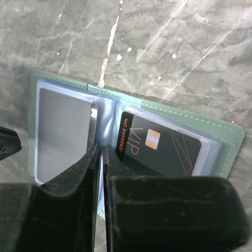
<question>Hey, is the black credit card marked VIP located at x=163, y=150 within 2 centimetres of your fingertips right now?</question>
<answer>Nope.</answer>
